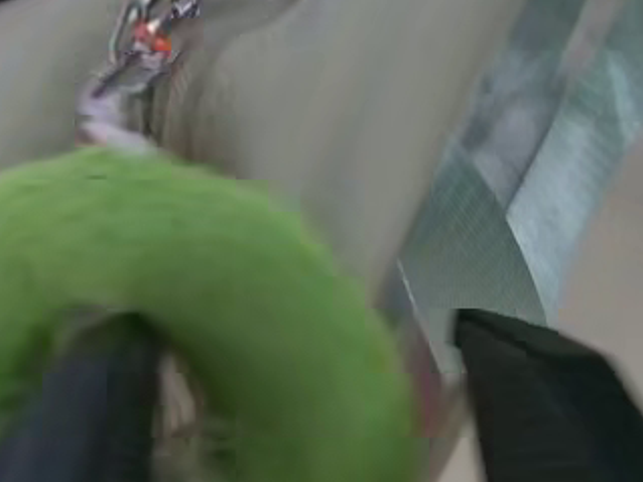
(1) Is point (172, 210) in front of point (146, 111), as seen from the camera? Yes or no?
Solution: Yes
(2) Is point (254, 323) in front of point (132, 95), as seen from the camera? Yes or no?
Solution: Yes
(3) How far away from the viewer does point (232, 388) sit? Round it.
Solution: 9 cm
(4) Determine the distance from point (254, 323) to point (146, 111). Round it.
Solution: 4 cm
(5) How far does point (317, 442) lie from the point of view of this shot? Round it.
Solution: 9 cm
